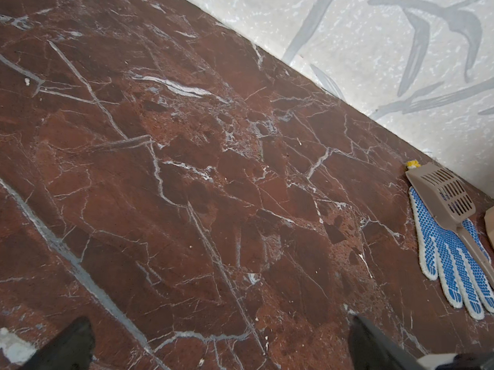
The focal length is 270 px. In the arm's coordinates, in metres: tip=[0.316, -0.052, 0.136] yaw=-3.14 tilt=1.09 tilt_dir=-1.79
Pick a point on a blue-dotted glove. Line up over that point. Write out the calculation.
Blue-dotted glove: at (446, 258)
Where the gripper would land: (148, 350)
Offset right in the picture ≈ 0.391 m
Offset up in the picture ≈ 0.104 m
Picture right, in the arm's axes = (cos(yaw), sin(yaw)) = (cos(-3.14), sin(-3.14)) = (-1.000, -0.002)
Picture up, in the arm's axes = (-sin(yaw), cos(yaw)) = (0.002, -1.000)
Move = offset right × picture right + offset up × picture up = 0.391 × (-1.000, -0.002) + 0.104 × (0.002, -1.000) = (-0.391, -0.105) m
Goal = tip + move = (0.316, -0.052) + (-0.391, -0.105) = (-0.075, -0.157) m
Length of the move = √((-0.391)² + (-0.105)²) = 0.405 m
Already lined up (within 0.02 m)? 0.405 ≥ 0.02, so no
